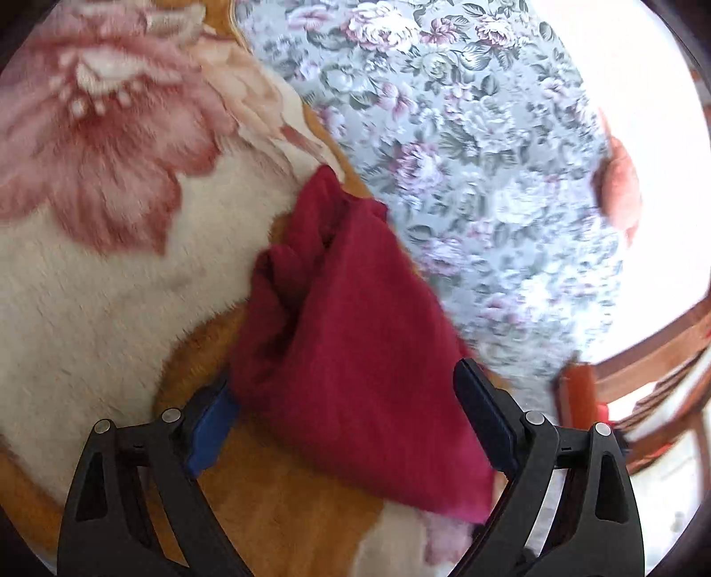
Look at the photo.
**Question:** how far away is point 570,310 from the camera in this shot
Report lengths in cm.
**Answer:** 53 cm

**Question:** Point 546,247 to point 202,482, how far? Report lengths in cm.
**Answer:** 62 cm

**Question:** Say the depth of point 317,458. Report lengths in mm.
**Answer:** 118 mm

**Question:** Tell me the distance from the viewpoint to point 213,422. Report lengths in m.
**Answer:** 0.07 m

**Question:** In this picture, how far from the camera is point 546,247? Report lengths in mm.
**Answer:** 461 mm

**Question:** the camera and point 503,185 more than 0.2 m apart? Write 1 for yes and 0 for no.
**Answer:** 1

